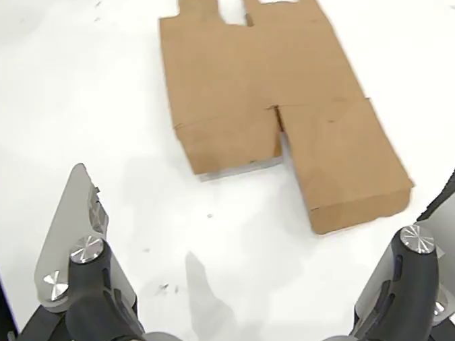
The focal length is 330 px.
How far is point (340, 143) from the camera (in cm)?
24.3
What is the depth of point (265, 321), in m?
0.212
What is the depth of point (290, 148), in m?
0.263
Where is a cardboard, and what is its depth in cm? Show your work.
Position in the image: (238, 85)
Edges: (187, 156), (352, 71)
Size in pixels = sqrt((352 - 187)**2 + (156 - 71)**2) = 186 px
Physical size ~ 15.4 cm
Distance = focal length * physical size / size in pixels = 330 * 15.4 / 186 = 27.3 cm
